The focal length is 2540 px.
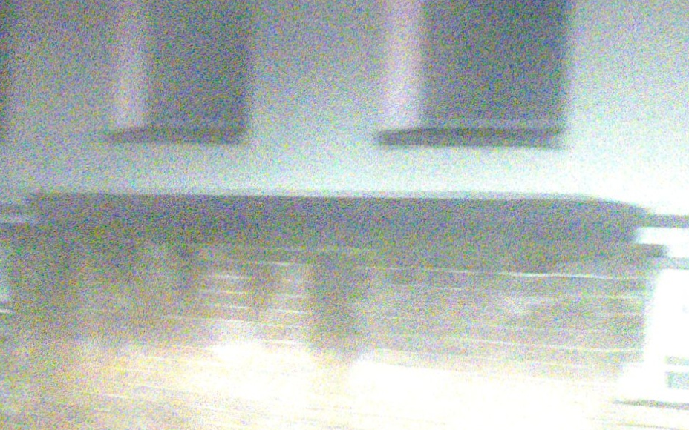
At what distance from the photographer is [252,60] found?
13.2 metres

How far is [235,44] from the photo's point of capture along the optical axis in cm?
1344

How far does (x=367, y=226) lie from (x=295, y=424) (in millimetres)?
1797

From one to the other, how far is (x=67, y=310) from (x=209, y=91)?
2.13m

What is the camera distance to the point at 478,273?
9580mm

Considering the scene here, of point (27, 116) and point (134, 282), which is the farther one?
point (27, 116)

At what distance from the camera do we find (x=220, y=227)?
13060 mm

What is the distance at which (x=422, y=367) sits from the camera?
9.84m

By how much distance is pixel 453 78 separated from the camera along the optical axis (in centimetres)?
1200

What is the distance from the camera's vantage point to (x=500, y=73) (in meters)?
11.7

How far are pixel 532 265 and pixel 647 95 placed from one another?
158 cm

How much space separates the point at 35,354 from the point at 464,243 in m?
2.16

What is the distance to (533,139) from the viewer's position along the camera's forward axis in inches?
448

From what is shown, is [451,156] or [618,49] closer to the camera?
[618,49]

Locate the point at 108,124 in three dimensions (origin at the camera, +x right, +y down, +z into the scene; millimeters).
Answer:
(-1284, -487, 13918)

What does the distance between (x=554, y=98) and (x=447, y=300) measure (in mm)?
2029

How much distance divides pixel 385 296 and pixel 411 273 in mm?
162

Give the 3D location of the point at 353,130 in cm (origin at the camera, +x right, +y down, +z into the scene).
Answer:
(4, -40, 1219)

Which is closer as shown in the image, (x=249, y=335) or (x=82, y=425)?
(x=249, y=335)

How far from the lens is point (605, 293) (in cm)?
905

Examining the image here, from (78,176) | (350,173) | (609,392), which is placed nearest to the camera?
(609,392)

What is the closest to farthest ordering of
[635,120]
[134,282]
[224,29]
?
[635,120] → [134,282] → [224,29]

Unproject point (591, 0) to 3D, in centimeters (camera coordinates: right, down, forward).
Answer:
(108, -93, 1108)
